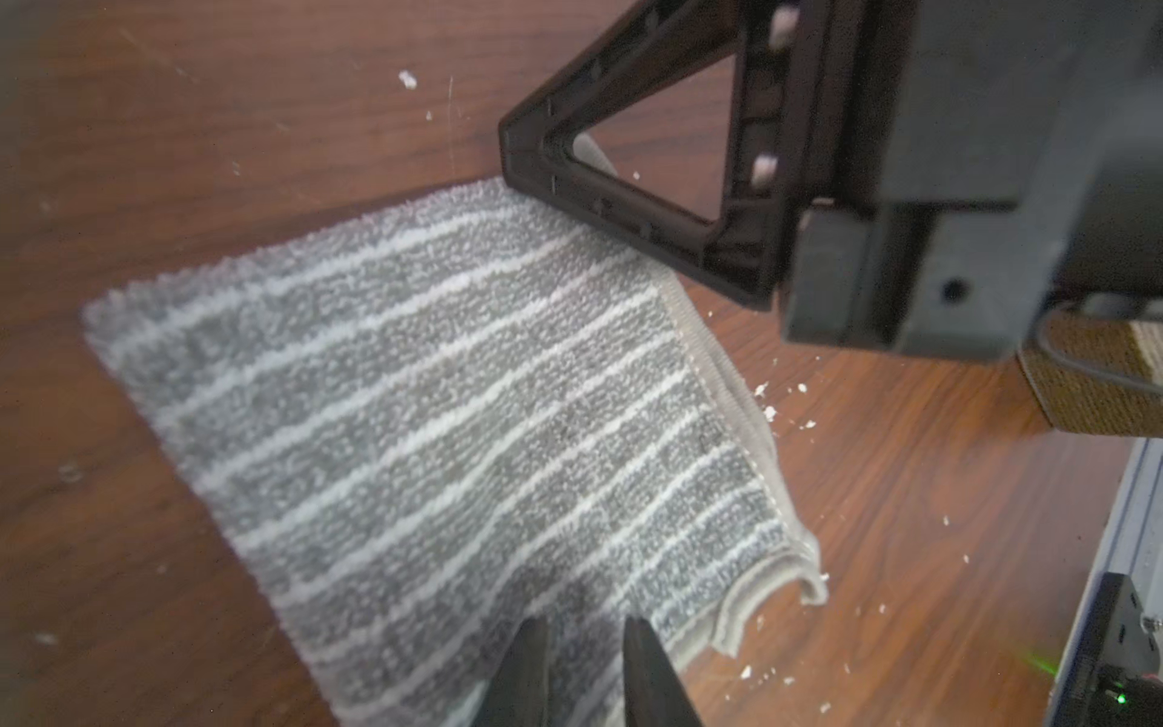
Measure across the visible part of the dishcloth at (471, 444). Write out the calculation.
Physical span ≈ 13.6 cm
Edge pixels: (255, 578), (694, 307)
Span in pixels = √((694 − 255)² + (578 − 307)²) = 516 px
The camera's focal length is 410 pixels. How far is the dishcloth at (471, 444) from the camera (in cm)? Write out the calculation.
Distance from the camera = focal length × physical span ÷ span in pixels = 410 × 13.6 ÷ 516 = 10.8 cm
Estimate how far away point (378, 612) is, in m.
0.09
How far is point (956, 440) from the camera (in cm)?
22.0
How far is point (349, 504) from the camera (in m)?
0.09
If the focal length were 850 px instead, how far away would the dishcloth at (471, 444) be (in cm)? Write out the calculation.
Distance from the camera = focal length × physical span ÷ span in pixels = 850 × 13.6 ÷ 516 = 22.4 cm
